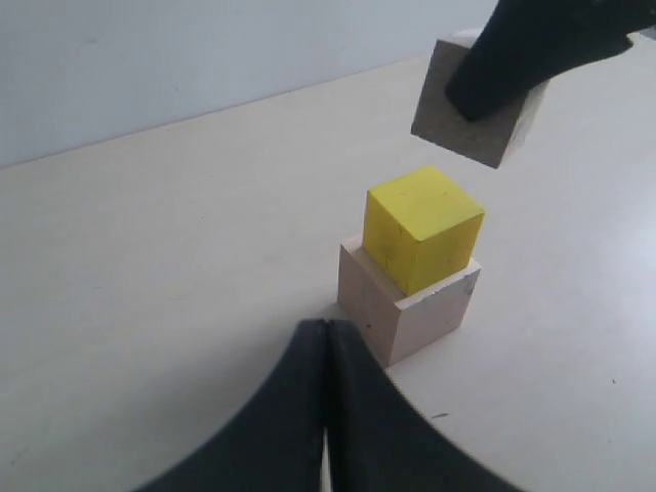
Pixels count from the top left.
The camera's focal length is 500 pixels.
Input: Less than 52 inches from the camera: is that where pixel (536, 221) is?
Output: yep
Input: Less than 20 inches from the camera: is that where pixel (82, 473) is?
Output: yep
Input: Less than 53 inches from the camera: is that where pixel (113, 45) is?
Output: yep
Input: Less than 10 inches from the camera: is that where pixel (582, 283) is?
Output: nope
